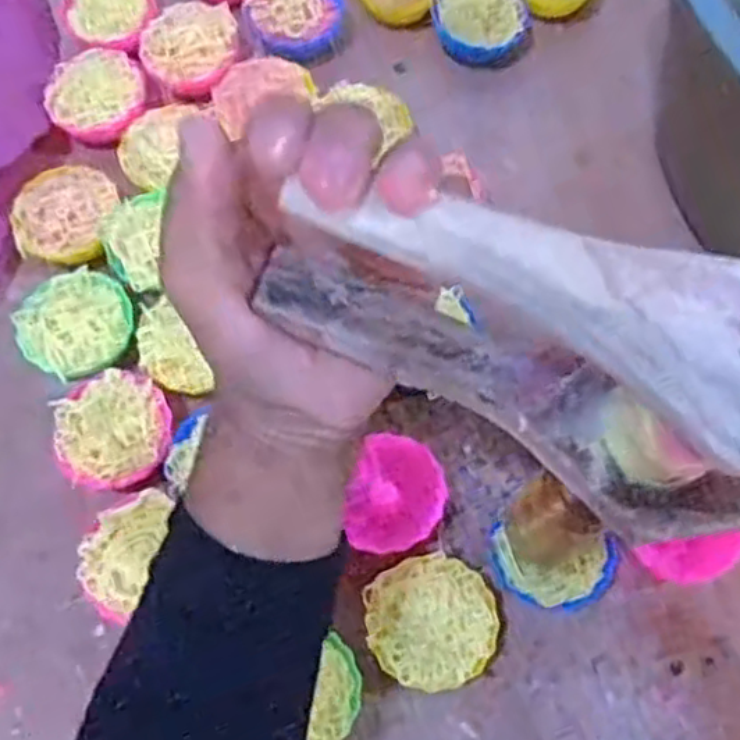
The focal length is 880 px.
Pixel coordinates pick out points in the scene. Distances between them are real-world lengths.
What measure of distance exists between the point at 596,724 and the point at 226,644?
0.199 metres

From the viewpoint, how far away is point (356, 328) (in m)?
0.283

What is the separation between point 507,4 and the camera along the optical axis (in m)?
0.560

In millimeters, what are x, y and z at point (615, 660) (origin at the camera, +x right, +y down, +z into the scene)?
(121, 143, 430)

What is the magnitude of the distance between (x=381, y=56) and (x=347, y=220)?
384 millimetres

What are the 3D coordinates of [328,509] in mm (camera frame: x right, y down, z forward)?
(-14, 49, 312)

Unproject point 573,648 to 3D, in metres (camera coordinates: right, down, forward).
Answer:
(0.101, 0.138, 0.432)

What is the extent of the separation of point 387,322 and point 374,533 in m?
0.176

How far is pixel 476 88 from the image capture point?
1.917 ft

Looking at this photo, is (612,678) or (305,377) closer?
(305,377)

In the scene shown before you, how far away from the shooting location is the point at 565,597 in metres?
0.422

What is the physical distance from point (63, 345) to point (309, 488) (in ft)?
0.740

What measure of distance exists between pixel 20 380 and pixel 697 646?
0.384 m

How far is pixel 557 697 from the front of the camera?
424 mm

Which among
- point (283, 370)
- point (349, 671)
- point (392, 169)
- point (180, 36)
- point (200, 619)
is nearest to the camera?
point (392, 169)

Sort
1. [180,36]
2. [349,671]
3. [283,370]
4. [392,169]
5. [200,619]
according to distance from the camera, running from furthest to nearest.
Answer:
[180,36]
[349,671]
[200,619]
[283,370]
[392,169]

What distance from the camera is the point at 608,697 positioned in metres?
0.423

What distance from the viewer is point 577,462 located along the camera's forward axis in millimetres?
284

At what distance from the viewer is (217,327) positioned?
0.281 m

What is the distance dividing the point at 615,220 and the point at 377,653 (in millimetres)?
299

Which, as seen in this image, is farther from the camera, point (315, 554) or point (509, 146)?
point (509, 146)

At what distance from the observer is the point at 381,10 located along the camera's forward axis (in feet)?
1.852

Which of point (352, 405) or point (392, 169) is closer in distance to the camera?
point (392, 169)
